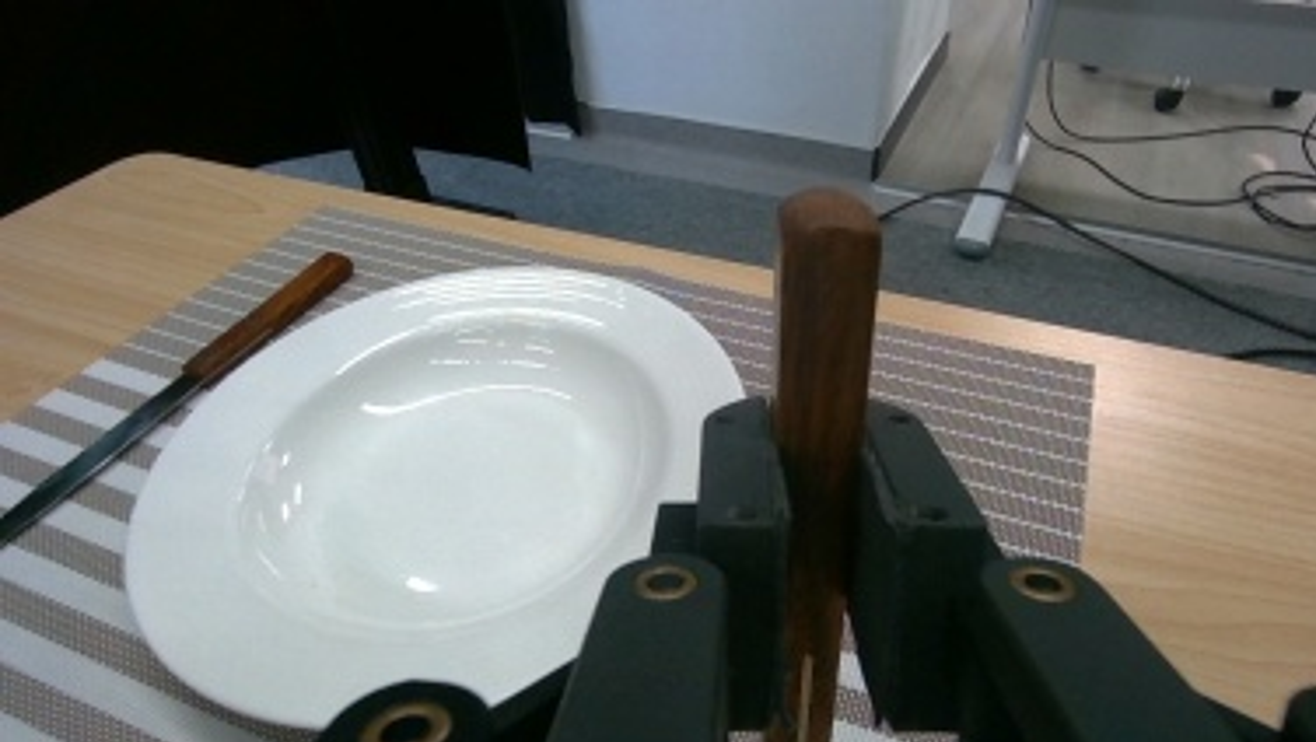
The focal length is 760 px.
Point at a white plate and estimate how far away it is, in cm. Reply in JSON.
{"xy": [414, 477], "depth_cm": 29.8}
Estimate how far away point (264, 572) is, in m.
0.25
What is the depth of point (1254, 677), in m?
0.24
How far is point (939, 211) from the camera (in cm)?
169.1
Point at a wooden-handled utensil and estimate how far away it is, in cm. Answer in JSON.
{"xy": [841, 330], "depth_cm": 8.3}
